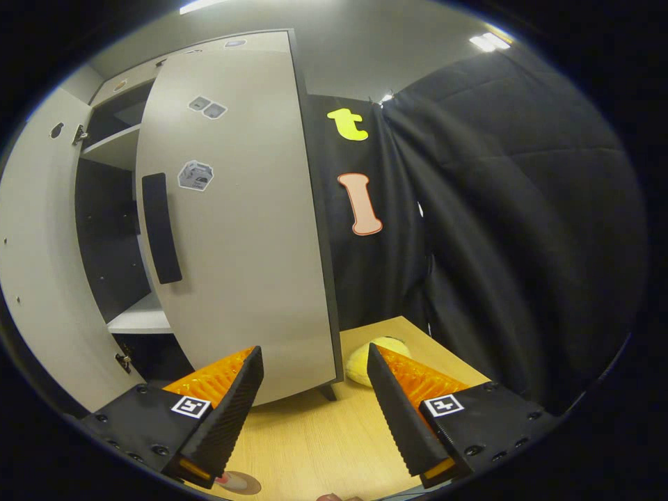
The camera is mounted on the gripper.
checking depth order, the spot at pixel (x=351, y=154) or the spot at pixel (x=298, y=343) nearer the camera? Answer: In this photo, of the spot at pixel (x=351, y=154) and the spot at pixel (x=298, y=343), the one closer to the camera is the spot at pixel (x=298, y=343).
checking depth order, the spot at pixel (x=328, y=198) or the spot at pixel (x=289, y=369) nearer the camera? Answer: In this photo, of the spot at pixel (x=328, y=198) and the spot at pixel (x=289, y=369), the one closer to the camera is the spot at pixel (x=289, y=369).
checking depth order, the spot at pixel (x=193, y=283) or the spot at pixel (x=282, y=188) nearer the camera? Answer: In this photo, of the spot at pixel (x=193, y=283) and the spot at pixel (x=282, y=188), the one closer to the camera is the spot at pixel (x=193, y=283).
What's the distance from my viewpoint to the spot at pixel (x=396, y=225)? No need to be exact. Answer: The distance between the lens and the spot at pixel (x=396, y=225) is 985 millimeters.
For the log: distance between the spot at pixel (x=396, y=225) and the spot at pixel (x=351, y=154)? No need to be exact. Answer: The real-world distance between the spot at pixel (x=396, y=225) and the spot at pixel (x=351, y=154) is approximately 435 millimeters.
